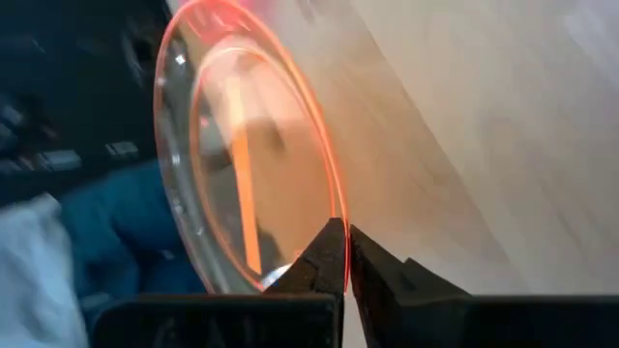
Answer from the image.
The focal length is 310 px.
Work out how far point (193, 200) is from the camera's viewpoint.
19.3 centimeters
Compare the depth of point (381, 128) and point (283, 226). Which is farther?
Point (283, 226)
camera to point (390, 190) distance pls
14.5 centimeters
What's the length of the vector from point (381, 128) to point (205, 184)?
11.1 centimeters
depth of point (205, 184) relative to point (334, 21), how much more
4.1 centimeters
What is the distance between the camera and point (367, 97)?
14.4 centimeters
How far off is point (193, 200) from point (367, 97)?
12.1 centimeters
